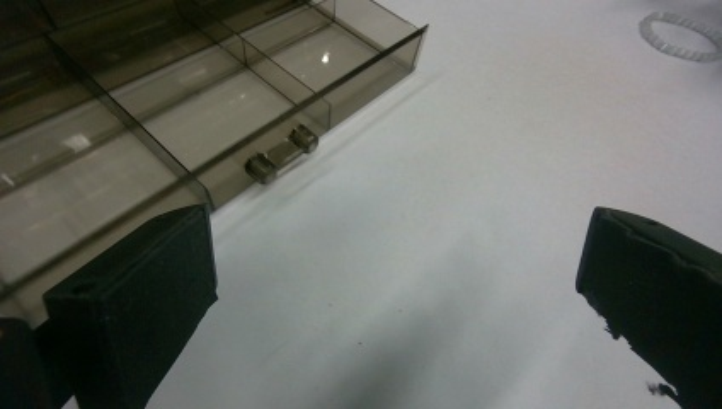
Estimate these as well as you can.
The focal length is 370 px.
### Along the viewing direction, how far away is the drawer at (171, 128), in meters? Just the number.
0.182

### Give the depth of the spot at pixel (516, 126) relative to the camera. I need it in meters. Just the number.
0.214

### Tell me the distance from the viewpoint to the spot at pixel (365, 50). I need it in meters. Just the number.
0.235

### Can you tell if the spot at pixel (537, 40) is closer to the camera than the spot at pixel (559, 360)? (Y/N)
N

